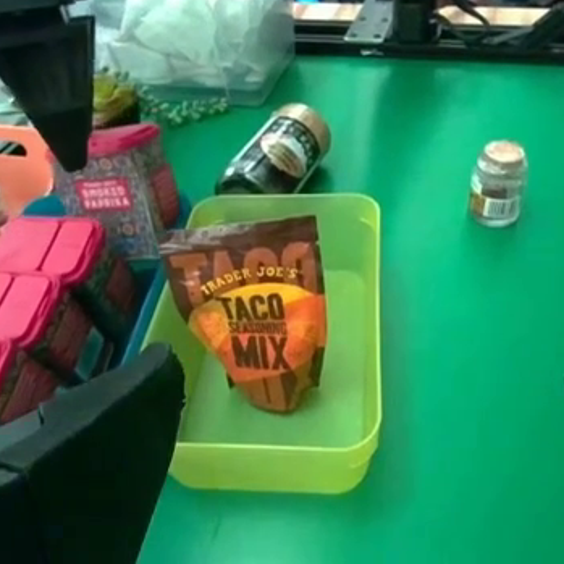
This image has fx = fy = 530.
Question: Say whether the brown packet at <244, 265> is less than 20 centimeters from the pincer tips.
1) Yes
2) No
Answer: 1

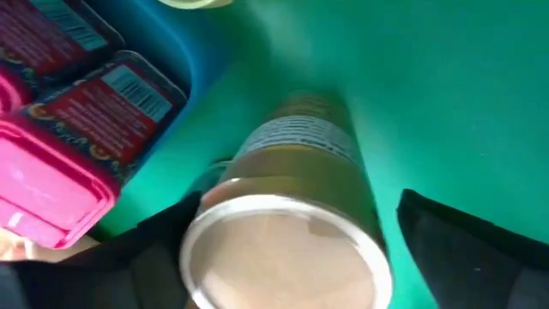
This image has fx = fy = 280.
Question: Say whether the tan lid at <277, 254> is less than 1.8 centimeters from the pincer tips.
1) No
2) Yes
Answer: 1

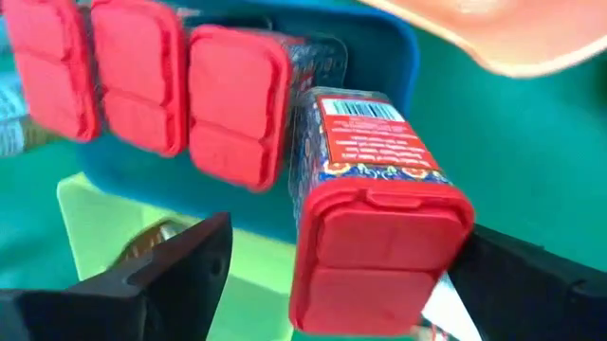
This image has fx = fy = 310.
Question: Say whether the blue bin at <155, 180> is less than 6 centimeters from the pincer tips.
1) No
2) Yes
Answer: 1

